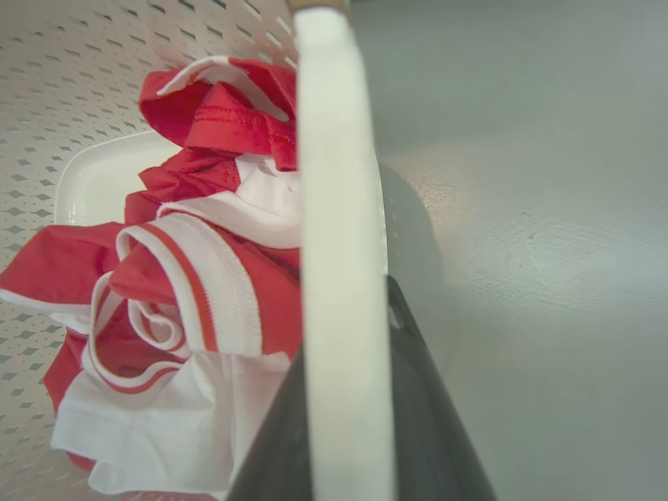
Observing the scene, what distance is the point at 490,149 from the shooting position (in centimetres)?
20.5

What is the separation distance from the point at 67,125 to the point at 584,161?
319mm

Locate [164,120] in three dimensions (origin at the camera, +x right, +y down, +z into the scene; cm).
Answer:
(-8.2, -6.3, 18.1)

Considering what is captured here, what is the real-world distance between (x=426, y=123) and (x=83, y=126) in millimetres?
219

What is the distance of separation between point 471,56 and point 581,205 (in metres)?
0.12

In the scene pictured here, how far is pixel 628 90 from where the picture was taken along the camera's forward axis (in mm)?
183

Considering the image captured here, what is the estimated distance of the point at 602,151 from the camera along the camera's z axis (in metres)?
0.18

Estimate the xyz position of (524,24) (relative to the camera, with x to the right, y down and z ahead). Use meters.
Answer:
(0.117, -0.140, 0.205)

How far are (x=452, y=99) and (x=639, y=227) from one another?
13.3 centimetres

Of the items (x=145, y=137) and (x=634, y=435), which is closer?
(x=634, y=435)

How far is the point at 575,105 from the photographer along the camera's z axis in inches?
7.57

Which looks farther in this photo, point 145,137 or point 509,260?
point 145,137

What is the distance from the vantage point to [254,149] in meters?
0.16

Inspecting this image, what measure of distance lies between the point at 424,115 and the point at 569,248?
12.1 cm

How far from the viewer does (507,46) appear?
0.21 meters

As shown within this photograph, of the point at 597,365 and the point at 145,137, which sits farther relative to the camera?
the point at 145,137

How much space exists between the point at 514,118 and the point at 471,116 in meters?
0.03

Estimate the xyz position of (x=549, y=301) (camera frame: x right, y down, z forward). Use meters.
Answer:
(0.128, 0.030, 0.188)

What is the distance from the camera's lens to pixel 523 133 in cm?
20.0

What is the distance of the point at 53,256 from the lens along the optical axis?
17.0 centimetres

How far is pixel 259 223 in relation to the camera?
15.5cm
